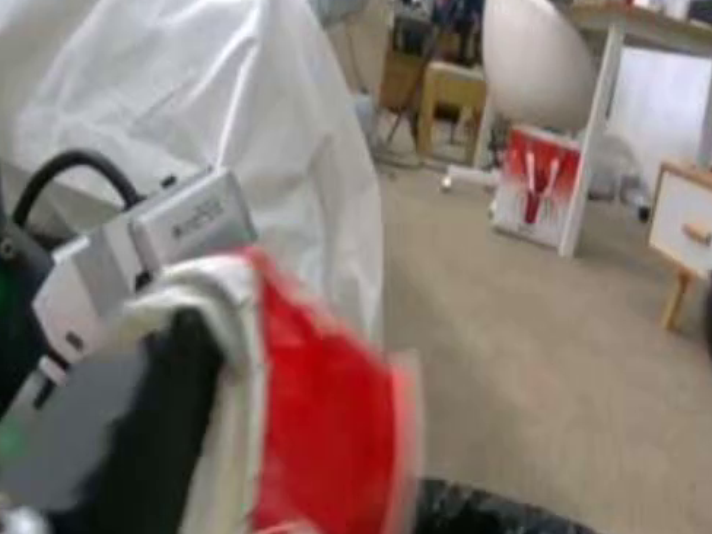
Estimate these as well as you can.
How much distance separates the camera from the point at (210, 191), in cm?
26.4cm
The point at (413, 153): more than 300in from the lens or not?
no
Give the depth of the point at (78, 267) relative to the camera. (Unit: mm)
229mm
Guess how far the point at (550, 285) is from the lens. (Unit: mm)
2242mm
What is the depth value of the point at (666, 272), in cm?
271.9cm
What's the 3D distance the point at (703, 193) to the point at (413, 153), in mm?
1959mm
